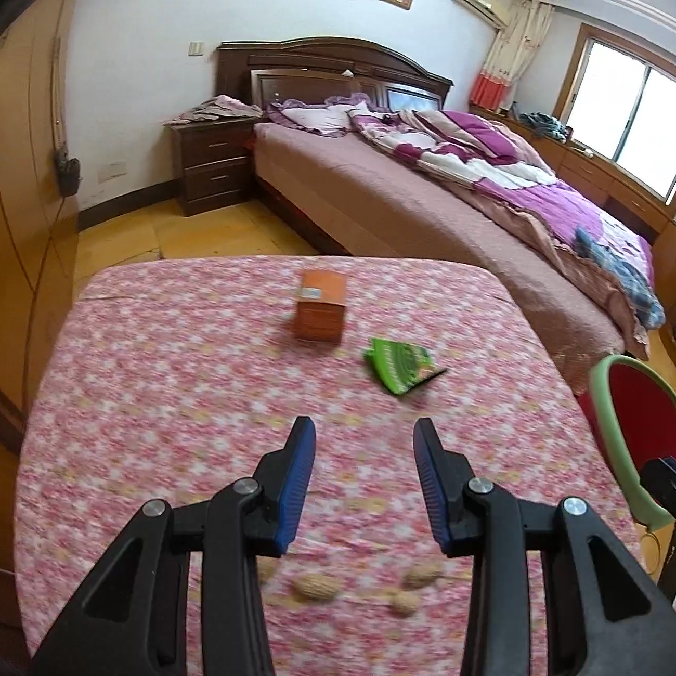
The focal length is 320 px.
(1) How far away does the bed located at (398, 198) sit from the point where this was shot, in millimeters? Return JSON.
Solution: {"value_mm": 921}
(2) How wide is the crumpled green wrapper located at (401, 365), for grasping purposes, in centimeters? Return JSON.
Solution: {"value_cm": 5.8}
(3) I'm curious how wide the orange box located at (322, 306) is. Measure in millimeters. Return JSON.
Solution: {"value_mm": 42}
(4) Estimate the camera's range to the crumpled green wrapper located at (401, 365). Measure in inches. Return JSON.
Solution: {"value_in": 11.3}
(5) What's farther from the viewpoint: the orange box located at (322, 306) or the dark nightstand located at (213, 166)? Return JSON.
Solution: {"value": "dark nightstand"}
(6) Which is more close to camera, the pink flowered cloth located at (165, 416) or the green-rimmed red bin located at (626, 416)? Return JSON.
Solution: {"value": "pink flowered cloth"}
